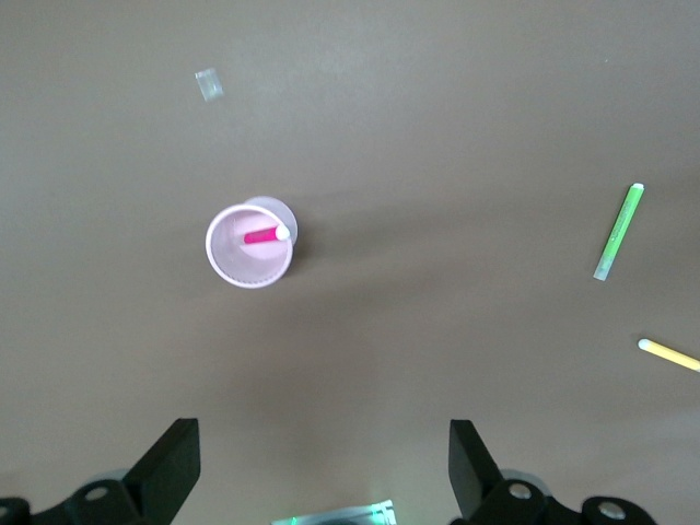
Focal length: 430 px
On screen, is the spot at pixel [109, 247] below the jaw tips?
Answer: no
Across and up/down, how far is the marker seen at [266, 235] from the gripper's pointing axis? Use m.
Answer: 0.099 left, 0.069 up
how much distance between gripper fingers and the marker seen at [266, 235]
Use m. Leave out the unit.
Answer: 0.391
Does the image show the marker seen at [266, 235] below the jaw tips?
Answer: no
